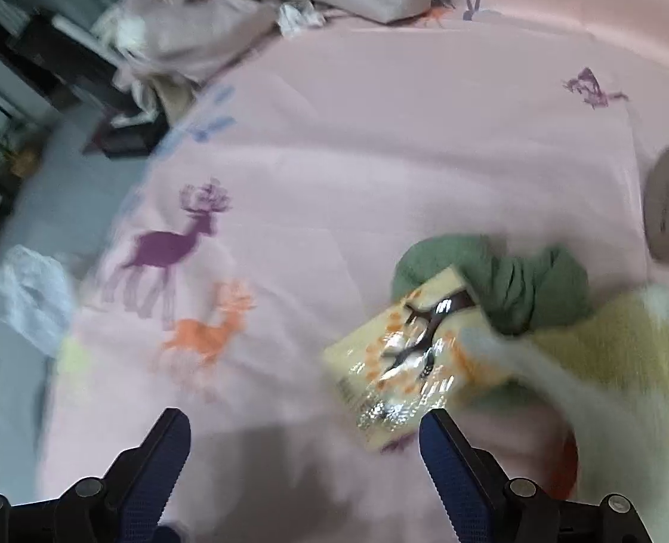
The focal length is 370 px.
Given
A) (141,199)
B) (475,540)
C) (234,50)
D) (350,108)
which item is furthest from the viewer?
(234,50)

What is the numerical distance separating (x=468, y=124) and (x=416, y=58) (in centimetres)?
9.1

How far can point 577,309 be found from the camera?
0.144 m

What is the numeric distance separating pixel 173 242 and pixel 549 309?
0.781 feet

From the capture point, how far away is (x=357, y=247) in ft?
0.684

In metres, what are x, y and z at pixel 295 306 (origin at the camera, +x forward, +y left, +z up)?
(0.204, 0.022, -0.019)

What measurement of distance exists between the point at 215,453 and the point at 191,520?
0.046 metres

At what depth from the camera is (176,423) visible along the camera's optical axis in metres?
0.094

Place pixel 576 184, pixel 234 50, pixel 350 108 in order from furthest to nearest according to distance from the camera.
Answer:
pixel 234 50, pixel 350 108, pixel 576 184

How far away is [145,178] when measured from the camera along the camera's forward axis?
0.301 m

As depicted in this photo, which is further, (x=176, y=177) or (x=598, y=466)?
(x=176, y=177)

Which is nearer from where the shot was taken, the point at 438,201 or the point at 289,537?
the point at 289,537

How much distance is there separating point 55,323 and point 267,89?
1.862 feet

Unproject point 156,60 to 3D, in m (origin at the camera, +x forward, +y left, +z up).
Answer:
(0.300, 0.173, 0.222)

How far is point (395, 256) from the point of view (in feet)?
0.657

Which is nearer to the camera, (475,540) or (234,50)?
(475,540)

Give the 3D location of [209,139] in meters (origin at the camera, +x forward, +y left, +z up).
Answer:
(0.286, 0.103, 0.114)

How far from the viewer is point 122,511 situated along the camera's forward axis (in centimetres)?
5.6

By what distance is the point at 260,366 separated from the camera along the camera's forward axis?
195mm

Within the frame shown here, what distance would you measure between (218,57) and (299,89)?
0.115 metres

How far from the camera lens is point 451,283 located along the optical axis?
0.144m

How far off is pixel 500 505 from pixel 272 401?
14.3cm

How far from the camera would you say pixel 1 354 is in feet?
3.212
